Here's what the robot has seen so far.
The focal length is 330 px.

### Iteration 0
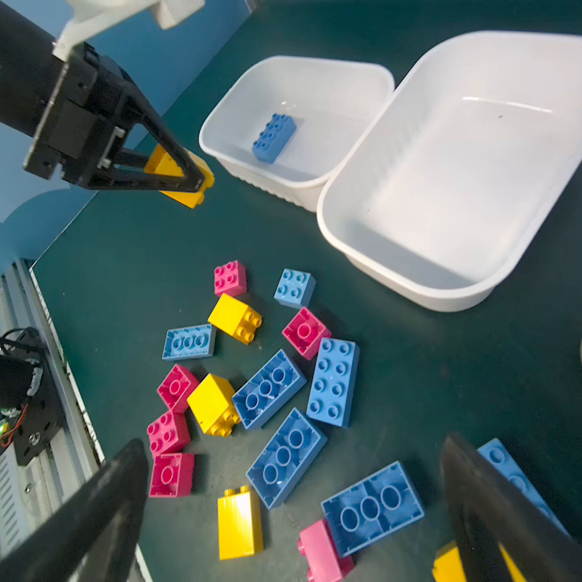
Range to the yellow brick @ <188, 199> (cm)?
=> 26.6
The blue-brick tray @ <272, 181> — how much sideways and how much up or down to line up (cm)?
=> left 1.1, up 0.5

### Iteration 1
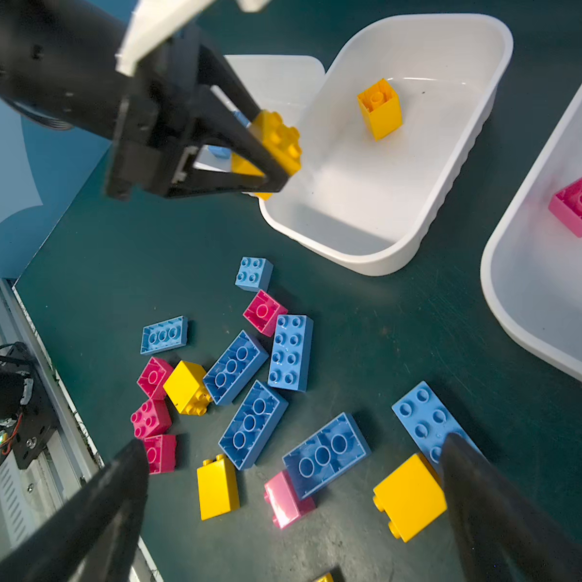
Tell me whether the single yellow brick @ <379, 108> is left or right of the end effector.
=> right
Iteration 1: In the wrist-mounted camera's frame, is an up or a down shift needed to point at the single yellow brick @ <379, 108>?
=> up
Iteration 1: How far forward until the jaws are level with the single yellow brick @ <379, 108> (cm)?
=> 30.5
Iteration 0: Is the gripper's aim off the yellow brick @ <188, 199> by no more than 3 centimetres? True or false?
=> False
